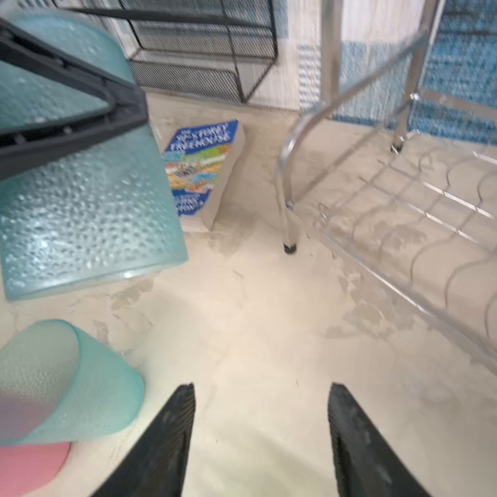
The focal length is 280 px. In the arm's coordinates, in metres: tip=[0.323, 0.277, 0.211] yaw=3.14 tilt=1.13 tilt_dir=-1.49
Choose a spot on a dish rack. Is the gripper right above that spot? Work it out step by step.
Dish rack: pixel (440, 213)
Spot straight below the gripper: (295, 448)
Gap right in the image ≈ 0.203 m
Gap up in the image ≈ 0.226 m
Image right, in the arm's axes = (cos(yaw), sin(yaw)) = (cos(3.14), sin(3.14)) = (-1.000, 0.002)
Image up, in the arm's axes = (-sin(yaw), cos(yaw)) = (-0.002, -1.000)
Move = gap right * image right + gap up * image up = 0.203 * (-1.000, 0.002) + 0.226 * (-0.002, -1.000) = (-0.203, -0.226) m
Target = tip + move = (0.323, 0.277) + (-0.203, -0.226) = (0.120, 0.051) m
Length of the move = sqrt((-0.203)^2 + (-0.226)^2) = 0.304 m
Lined up (within 0.02 m)? 0.304 >= 0.02, so no
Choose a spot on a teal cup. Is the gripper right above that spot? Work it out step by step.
Teal cup: pixel (65, 411)
Spot straight below the gripper: (295, 448)
Gap right in the image ≈ -0.149 m
Gap up in the image ≈ 0.016 m
Image right, in the arm's axes = (cos(yaw), sin(yaw)) = (cos(3.14), sin(3.14)) = (-1.000, 0.002)
Image up, in the arm's axes = (-sin(yaw), cos(yaw)) = (-0.002, -1.000)
Move = gap right * image right + gap up * image up = -0.149 * (-1.000, 0.002) + 0.016 * (-0.002, -1.000) = (0.149, -0.016) m
Target = tip + move = (0.323, 0.277) + (0.149, -0.016) = (0.472, 0.261) m
Length of the move = sqrt(0.149^2 + (-0.016)^2) = 0.150 m
Lined up (within 0.02 m)? 0.150 >= 0.02, so no
